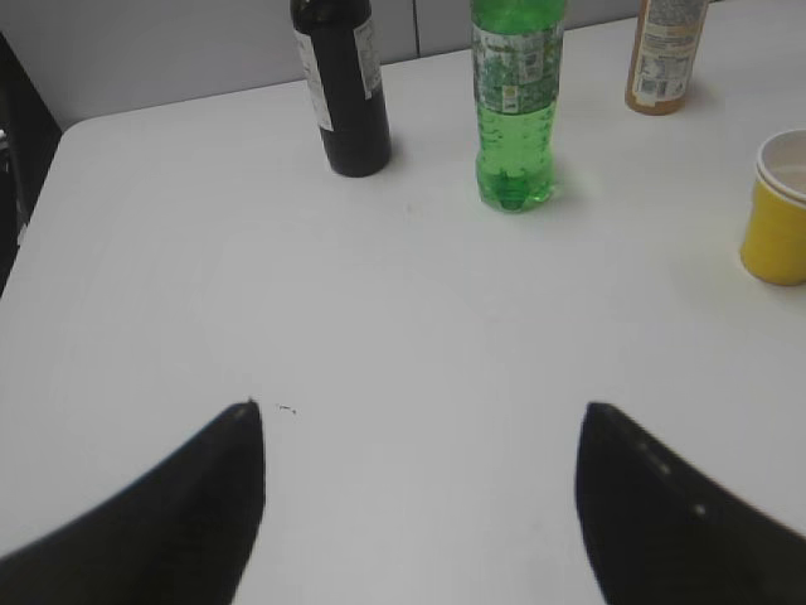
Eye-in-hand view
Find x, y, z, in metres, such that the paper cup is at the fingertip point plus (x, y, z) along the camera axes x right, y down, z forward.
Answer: (0.229, -0.055, 0.273)
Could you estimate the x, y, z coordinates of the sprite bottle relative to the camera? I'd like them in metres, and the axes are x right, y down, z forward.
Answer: (0.067, -0.154, 0.379)
